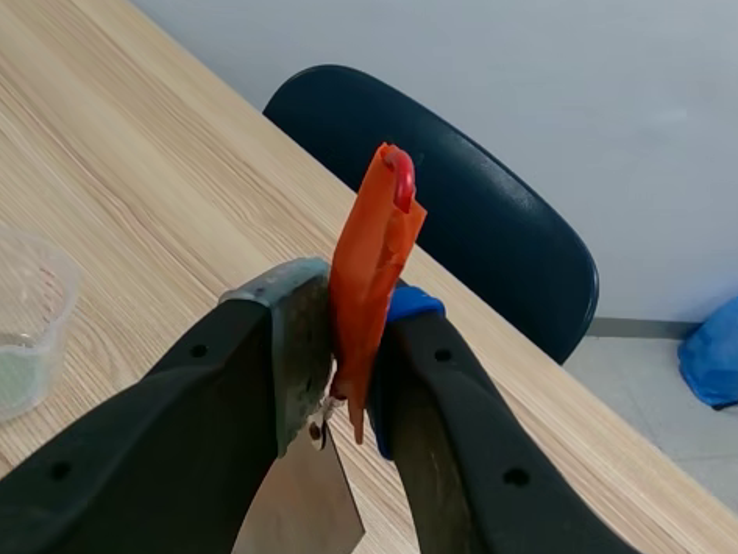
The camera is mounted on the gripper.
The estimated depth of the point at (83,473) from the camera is 6 centimeters.
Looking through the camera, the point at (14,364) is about 35 centimeters away.
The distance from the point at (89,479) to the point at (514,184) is 62 centimeters.
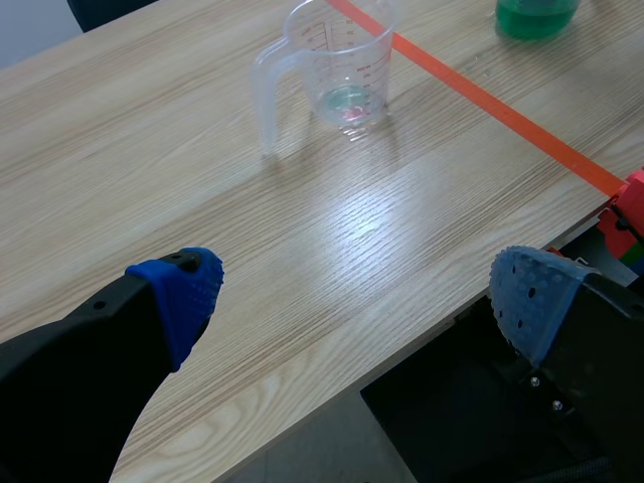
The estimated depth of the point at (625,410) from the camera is 8 centimeters.
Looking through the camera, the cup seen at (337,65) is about 31 centimeters away.
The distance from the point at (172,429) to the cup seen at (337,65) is 29 centimeters.
